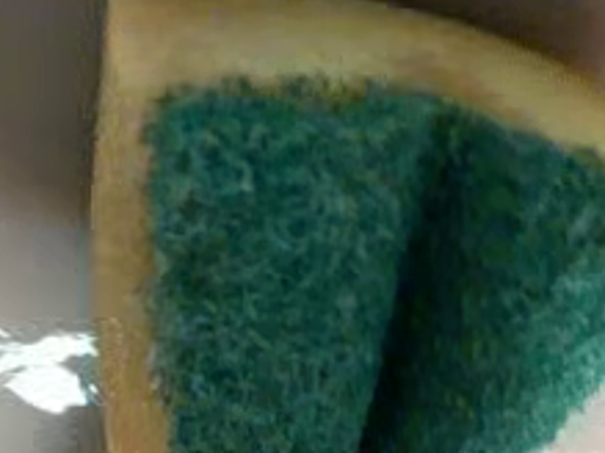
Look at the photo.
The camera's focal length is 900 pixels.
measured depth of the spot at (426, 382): 99 millimetres
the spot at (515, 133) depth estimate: 95 millimetres
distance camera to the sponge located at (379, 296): 95 millimetres
